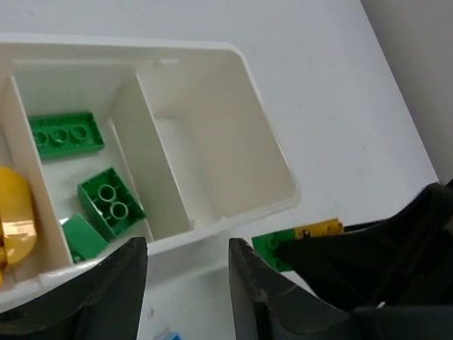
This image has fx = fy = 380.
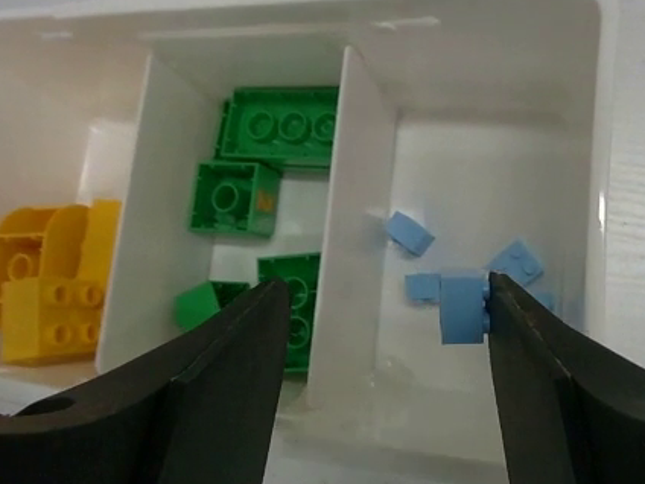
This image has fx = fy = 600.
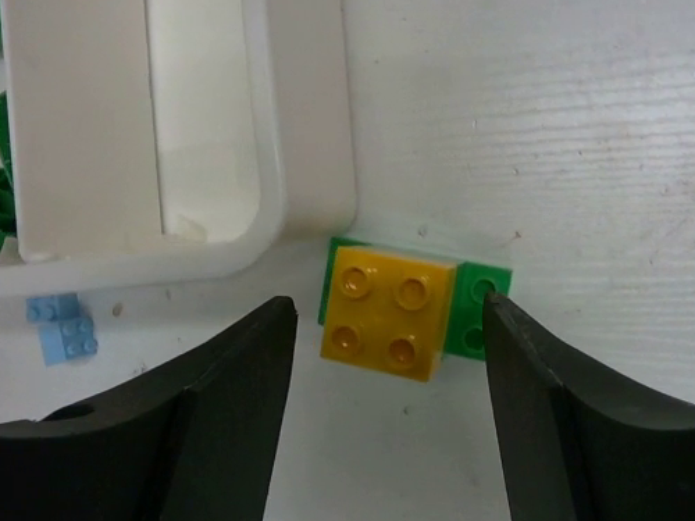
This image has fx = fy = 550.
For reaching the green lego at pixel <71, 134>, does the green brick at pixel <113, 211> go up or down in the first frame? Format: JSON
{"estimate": "up"}
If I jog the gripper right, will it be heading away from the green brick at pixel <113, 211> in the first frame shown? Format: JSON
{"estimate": true}
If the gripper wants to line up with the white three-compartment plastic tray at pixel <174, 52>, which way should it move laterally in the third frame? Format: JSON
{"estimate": "left"}
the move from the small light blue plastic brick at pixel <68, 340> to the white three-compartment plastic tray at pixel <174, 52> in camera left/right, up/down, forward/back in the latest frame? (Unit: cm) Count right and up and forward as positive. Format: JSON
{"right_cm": 4.1, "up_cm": 11.1, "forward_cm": 0.0}
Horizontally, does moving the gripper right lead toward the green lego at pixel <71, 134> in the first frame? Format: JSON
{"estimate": false}
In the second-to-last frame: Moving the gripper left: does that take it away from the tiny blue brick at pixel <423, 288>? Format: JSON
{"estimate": true}
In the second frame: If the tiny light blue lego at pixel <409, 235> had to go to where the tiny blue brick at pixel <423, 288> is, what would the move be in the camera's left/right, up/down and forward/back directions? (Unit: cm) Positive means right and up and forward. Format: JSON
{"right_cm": 0.5, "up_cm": -2.1, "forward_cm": -0.6}
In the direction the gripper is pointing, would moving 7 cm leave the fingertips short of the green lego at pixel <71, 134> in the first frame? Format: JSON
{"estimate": true}
